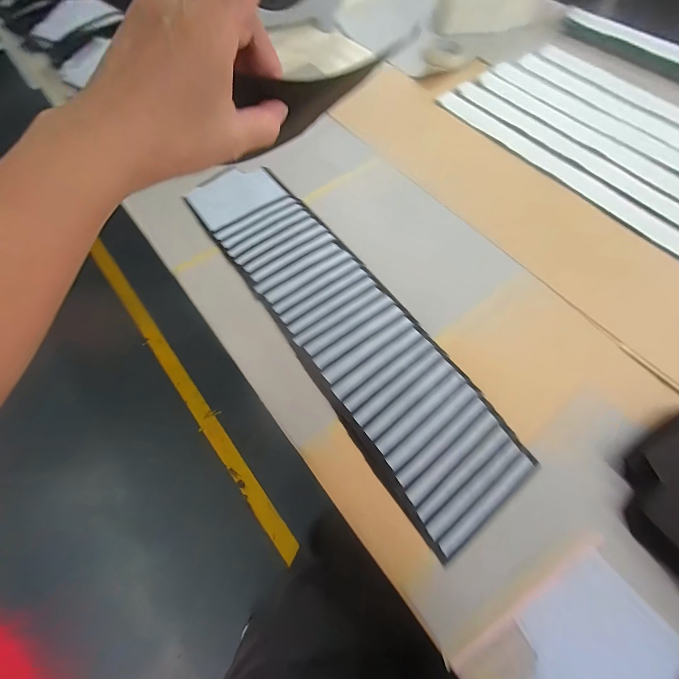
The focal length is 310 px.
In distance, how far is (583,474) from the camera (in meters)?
0.38

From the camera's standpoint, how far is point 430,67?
0.70m

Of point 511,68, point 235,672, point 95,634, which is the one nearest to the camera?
point 235,672

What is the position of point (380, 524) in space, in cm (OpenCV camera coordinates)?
(4.7, 21.6, 36.0)

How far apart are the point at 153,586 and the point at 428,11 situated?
1.82 meters

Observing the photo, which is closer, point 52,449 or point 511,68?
point 511,68

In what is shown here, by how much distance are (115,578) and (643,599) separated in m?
1.21

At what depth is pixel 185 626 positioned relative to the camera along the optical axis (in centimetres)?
88.4

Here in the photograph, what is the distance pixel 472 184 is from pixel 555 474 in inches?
24.57

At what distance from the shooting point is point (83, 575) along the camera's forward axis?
0.88m

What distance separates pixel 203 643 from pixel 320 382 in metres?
0.97

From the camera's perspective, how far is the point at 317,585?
428 millimetres

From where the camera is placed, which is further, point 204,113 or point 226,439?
point 226,439

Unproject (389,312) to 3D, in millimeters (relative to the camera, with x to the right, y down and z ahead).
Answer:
(77, -42, 474)

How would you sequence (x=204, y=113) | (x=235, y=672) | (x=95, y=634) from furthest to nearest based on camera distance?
(x=95, y=634) > (x=235, y=672) > (x=204, y=113)

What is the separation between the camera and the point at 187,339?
1.21 metres

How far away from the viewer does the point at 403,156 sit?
0.74m

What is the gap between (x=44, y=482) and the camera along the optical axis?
0.87m

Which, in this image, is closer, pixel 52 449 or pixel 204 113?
pixel 204 113

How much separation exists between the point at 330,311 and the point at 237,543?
3.001ft

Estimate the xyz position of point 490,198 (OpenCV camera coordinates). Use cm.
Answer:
(34.8, -32.5, 71.1)

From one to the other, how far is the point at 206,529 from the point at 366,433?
2.979ft

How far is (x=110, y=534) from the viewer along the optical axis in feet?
3.04
